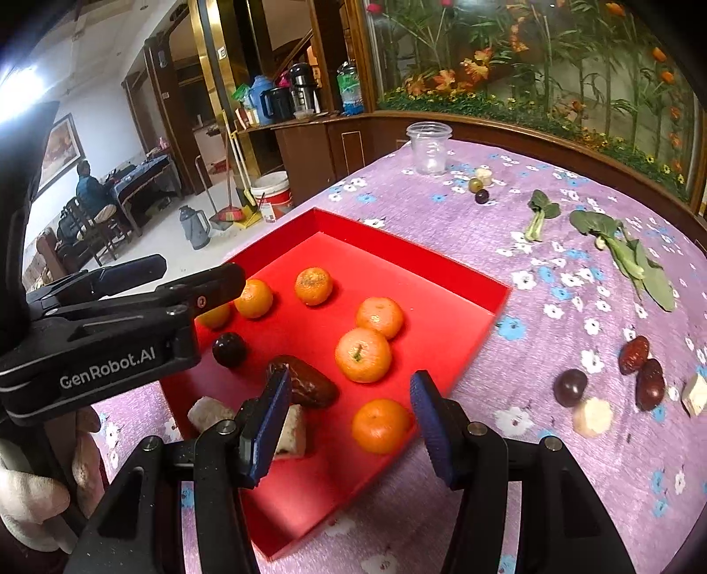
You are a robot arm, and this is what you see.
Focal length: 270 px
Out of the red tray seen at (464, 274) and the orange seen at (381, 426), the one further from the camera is the red tray.
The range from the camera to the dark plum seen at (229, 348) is 196 millimeters.
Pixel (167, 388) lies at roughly 169 millimeters from the camera.
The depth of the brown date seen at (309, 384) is 164 millimeters.
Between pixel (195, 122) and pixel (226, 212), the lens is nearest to pixel (226, 212).
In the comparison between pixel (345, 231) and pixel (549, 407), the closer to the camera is pixel (549, 407).
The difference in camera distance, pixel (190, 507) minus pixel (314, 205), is -242 millimeters.
